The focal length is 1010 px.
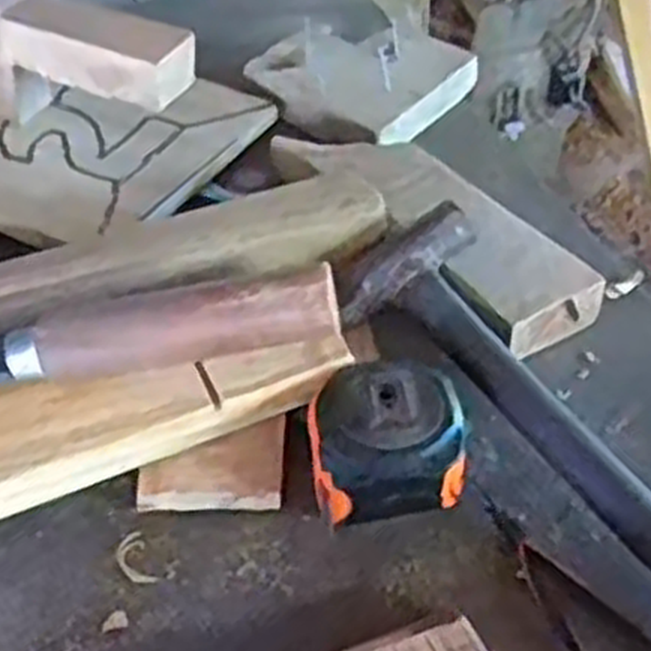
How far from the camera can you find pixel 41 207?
527 millimetres

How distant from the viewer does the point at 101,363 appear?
0.394m

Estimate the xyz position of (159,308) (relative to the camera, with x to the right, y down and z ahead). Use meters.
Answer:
(-0.065, -0.007, 0.393)

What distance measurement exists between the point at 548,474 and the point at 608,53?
1.483 meters

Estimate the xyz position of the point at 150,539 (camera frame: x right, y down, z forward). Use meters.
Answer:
(-0.072, 0.088, 0.411)

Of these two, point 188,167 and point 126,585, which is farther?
point 188,167

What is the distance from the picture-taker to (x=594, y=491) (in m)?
0.397

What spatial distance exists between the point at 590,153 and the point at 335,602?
157.3 centimetres

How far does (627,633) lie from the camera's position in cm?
37.3

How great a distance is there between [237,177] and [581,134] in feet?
4.574

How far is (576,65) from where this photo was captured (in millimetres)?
1572

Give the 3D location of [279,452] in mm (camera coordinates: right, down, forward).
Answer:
(-19, 54, 426)

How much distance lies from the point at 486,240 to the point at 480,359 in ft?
0.292

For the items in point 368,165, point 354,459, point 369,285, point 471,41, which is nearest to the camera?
point 354,459

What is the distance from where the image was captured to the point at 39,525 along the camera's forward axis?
1.362 ft

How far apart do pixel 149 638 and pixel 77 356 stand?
11.2 centimetres

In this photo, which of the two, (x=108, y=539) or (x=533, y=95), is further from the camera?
(x=533, y=95)

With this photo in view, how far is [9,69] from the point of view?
55.9cm

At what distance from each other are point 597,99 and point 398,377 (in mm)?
1573

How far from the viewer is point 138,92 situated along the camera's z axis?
0.529m

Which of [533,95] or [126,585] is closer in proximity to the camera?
[126,585]

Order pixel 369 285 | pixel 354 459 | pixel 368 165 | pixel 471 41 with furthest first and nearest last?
1. pixel 471 41
2. pixel 368 165
3. pixel 369 285
4. pixel 354 459

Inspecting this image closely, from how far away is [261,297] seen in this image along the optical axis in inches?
15.20
